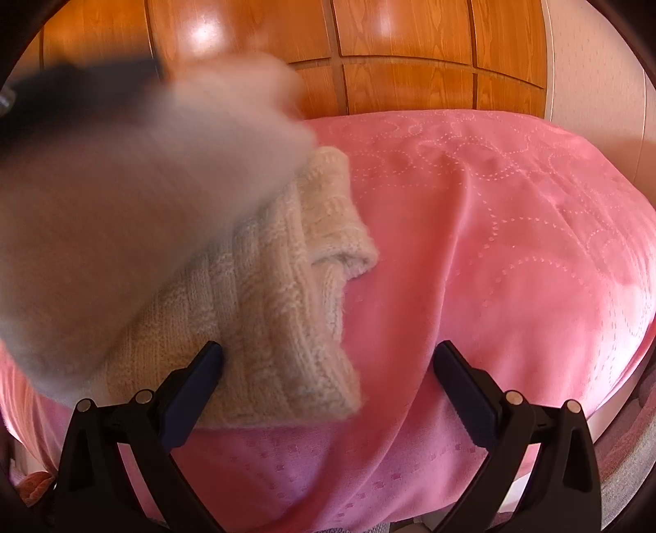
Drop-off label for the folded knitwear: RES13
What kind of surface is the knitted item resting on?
It is resting on a shiny pink fabric cover, which looks like bedding.
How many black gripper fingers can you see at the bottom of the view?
There are two black gripper fingers.
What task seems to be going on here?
Handling or folding a knitted garment
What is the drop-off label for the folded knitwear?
RES13
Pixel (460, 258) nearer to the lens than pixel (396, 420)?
nope
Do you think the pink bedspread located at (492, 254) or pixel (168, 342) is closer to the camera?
pixel (168, 342)
